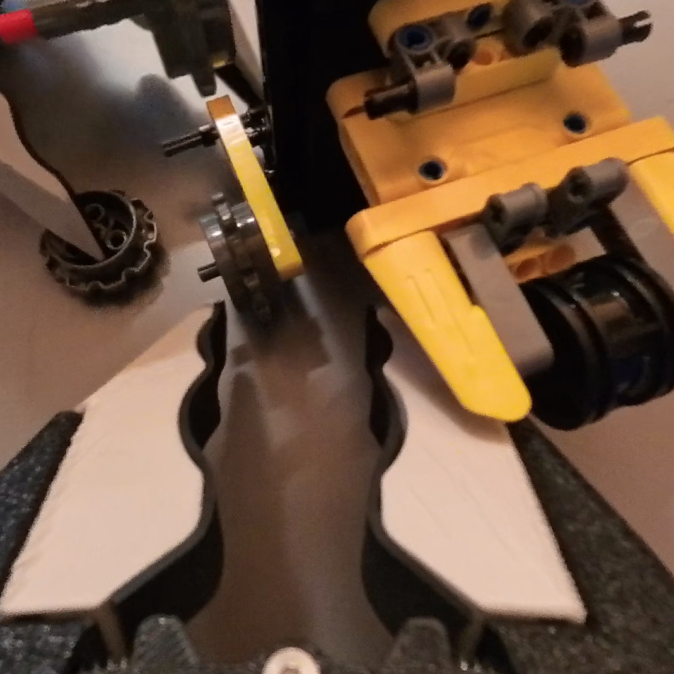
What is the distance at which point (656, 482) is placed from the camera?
0.156 meters

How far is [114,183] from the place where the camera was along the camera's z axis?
0.187 m

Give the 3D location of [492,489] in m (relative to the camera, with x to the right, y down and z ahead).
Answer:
(0.024, 0.024, 0.079)

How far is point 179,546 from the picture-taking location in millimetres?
66

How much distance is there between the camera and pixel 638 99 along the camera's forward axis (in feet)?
0.678

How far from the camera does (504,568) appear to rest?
0.068 metres

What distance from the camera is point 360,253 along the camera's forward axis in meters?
0.096

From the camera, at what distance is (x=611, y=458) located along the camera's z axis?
158 mm

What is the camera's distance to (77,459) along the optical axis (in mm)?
80

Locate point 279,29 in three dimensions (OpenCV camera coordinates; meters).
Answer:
(-0.013, -0.065, 0.110)

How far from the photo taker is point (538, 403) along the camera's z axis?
0.107m
